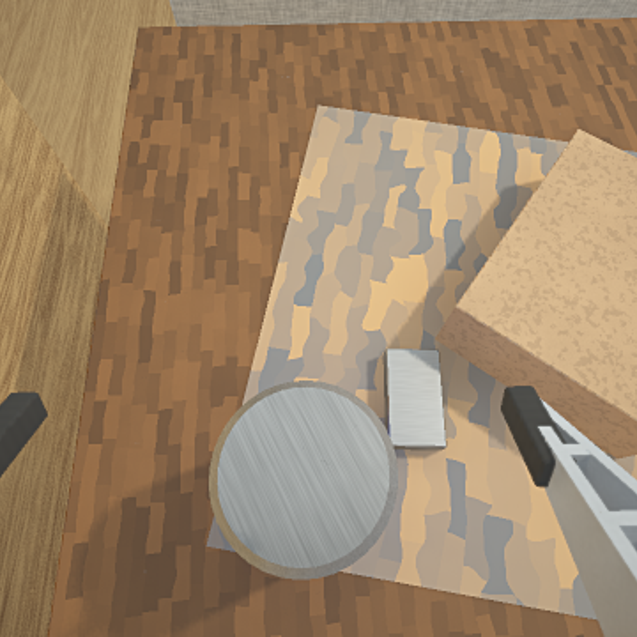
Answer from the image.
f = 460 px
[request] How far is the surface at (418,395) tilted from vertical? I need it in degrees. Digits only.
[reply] 90
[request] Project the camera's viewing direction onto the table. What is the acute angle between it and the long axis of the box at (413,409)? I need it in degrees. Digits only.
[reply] 2
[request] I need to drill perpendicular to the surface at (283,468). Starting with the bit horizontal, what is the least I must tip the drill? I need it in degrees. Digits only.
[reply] 90
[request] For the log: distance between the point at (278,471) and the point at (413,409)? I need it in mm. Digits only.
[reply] 128
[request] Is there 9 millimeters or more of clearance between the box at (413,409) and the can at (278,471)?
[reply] Yes.
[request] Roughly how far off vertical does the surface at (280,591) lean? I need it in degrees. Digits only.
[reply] 90
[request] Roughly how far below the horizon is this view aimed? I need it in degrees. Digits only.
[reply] 66
